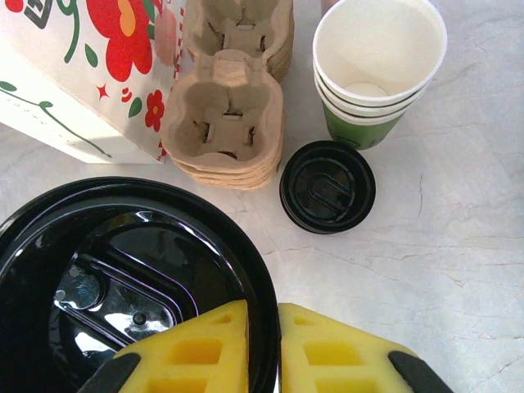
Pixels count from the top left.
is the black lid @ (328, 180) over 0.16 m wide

No.

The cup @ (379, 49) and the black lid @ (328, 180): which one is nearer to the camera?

The cup.

